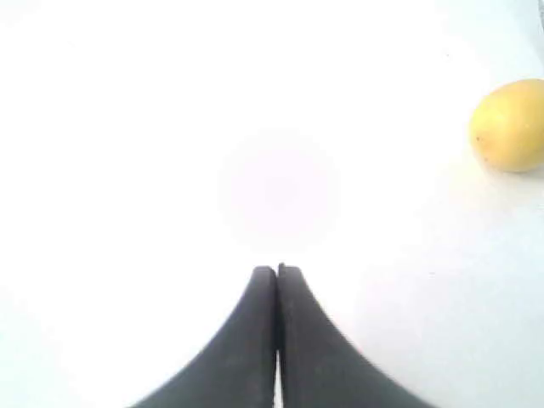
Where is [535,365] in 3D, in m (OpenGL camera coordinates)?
(0.122, -0.083, -0.194)

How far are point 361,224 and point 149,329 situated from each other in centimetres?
13.4

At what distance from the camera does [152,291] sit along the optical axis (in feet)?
0.77

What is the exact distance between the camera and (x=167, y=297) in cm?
23.2

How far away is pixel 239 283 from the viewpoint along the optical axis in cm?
23.5

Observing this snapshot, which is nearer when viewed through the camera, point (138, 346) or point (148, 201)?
point (138, 346)

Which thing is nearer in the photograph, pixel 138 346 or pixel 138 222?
pixel 138 346

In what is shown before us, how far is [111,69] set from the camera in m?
0.40

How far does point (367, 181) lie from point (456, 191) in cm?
5.5

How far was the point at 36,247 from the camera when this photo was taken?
26.1 cm

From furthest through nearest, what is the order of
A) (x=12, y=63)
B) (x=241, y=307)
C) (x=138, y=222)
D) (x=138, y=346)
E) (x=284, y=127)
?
(x=12, y=63)
(x=284, y=127)
(x=138, y=222)
(x=138, y=346)
(x=241, y=307)

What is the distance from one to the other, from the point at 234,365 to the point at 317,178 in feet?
0.72

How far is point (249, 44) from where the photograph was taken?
0.41 meters

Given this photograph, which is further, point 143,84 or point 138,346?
point 143,84

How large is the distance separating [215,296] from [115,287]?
58 mm

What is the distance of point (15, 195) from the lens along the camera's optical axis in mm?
292

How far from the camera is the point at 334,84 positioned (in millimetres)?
355

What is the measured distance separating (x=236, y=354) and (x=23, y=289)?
21.7cm

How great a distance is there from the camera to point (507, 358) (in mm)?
198

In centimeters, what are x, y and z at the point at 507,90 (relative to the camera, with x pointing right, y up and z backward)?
(14.6, 5.8, -26.1)

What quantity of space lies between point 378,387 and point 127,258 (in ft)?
0.70

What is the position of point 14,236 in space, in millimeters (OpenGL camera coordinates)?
(-163, -33, -268)

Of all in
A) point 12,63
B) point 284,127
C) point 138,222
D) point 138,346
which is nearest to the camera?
point 138,346
